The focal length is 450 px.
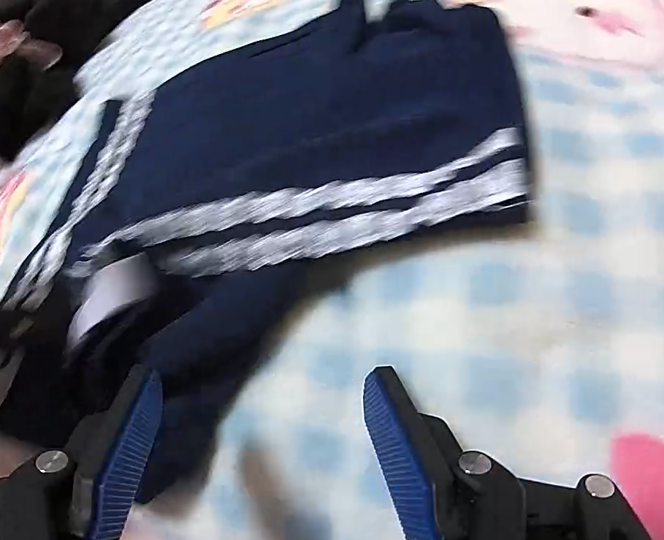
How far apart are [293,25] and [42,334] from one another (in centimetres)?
25.6

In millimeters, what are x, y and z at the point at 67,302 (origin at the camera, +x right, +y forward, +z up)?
(-111, 167, -14)

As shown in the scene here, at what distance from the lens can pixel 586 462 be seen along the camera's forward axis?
3.58 inches

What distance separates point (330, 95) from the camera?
0.645 ft

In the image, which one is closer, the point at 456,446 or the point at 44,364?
the point at 456,446

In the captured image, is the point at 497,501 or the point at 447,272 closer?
the point at 497,501

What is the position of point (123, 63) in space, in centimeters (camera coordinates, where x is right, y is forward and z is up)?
(-20.7, 39.0, 21.3)

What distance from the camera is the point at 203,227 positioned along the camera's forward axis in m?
0.169

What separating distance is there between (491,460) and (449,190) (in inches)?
3.28

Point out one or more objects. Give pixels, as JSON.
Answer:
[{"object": "shorts", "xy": [318, 134]}]

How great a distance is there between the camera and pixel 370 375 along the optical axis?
0.373ft

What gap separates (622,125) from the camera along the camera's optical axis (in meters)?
0.131

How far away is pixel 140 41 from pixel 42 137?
0.509 feet

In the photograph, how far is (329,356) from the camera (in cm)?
14.5

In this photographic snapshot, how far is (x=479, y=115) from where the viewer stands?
0.147 meters

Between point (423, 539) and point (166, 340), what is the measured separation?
4.48 inches

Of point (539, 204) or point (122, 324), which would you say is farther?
point (122, 324)

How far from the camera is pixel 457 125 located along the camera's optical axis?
5.82 inches
